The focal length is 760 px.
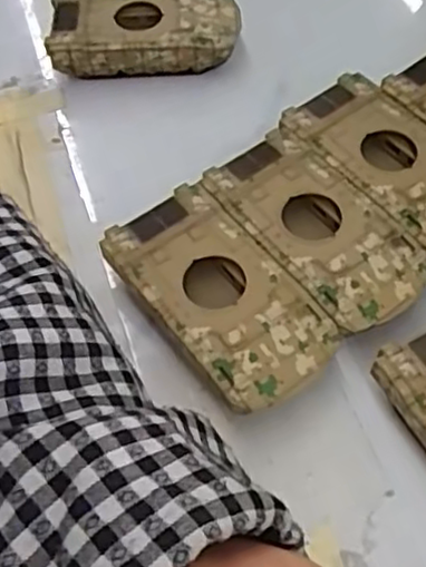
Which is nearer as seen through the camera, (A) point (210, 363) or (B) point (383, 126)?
(A) point (210, 363)

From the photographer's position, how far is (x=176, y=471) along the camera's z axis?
0.187 meters

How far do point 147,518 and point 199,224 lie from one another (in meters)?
0.155

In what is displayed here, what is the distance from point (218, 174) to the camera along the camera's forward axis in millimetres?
321

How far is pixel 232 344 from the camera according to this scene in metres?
0.280

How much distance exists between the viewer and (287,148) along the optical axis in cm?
32.9

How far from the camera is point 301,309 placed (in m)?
0.288

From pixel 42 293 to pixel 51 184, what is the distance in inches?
5.06

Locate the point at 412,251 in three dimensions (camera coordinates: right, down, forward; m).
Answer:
(0.079, -0.013, 0.302)

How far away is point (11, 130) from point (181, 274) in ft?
0.443

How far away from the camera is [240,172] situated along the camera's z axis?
0.323 metres

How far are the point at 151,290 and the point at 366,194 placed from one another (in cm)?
9.9

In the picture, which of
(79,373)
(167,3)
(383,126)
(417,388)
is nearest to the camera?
(79,373)

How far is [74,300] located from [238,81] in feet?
0.601

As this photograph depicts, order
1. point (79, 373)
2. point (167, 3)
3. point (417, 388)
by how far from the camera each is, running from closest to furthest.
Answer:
point (79, 373)
point (417, 388)
point (167, 3)

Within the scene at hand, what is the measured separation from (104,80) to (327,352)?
0.196 m

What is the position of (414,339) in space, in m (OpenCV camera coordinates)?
(0.073, 0.020, 0.278)

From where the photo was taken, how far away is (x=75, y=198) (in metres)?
0.351

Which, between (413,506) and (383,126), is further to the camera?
(383,126)

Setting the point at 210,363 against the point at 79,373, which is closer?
the point at 79,373

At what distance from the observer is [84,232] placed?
1.116 ft

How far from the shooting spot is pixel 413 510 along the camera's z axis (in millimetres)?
271

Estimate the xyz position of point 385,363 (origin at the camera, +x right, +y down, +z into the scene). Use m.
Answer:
(0.061, 0.028, 0.272)
